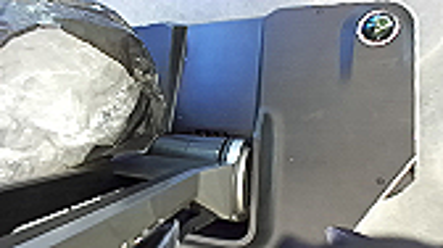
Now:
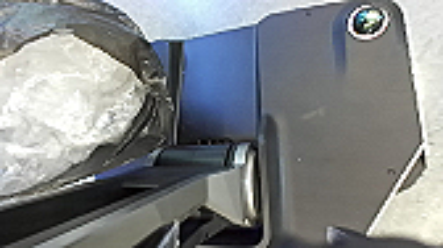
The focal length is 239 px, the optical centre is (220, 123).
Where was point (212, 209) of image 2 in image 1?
[201, 204]
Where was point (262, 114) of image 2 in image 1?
[260, 111]
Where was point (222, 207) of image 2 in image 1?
[211, 202]
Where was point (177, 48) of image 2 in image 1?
[181, 33]
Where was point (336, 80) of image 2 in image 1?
[338, 84]
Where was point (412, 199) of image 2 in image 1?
[398, 205]
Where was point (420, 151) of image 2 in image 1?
[410, 165]
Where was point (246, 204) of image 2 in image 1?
[235, 199]
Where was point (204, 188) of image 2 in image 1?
[196, 183]
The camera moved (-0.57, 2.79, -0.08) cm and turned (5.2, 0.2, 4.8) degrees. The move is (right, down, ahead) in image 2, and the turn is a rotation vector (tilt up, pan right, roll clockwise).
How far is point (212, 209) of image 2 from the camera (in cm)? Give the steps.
Same point in image 1: (201, 204)
Lens distortion: small
With the camera's turn undone = (201, 204) rotated by (-5.2, -0.2, -4.8) degrees = (207, 230)
Shift in y = 230 - 209 = 21 px
Pixels from centre = 230 - 123 = 107 px
Depth = (focal length * move down - pixels from centre * move ahead) / shift = (239 * 2.79 - 107 * (-0.08)) / 21 = (666.81 - (-8.56)) / 21 = 675.37 / 21 = 32.2 cm
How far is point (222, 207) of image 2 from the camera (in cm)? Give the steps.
Same point in image 1: (211, 202)
Lens distortion: small
With the camera's turn undone = (211, 202) rotated by (-5.2, -0.2, -4.8) degrees = (218, 227)
Shift in y = 227 - 207 = 20 px
Pixels from centre = 227 - 123 = 104 px
Depth = (focal length * move down - pixels from centre * move ahead) / shift = (239 * 2.79 - 104 * (-0.08)) / 20 = (666.81 - (-8.32)) / 20 = 675.13 / 20 = 33.8 cm
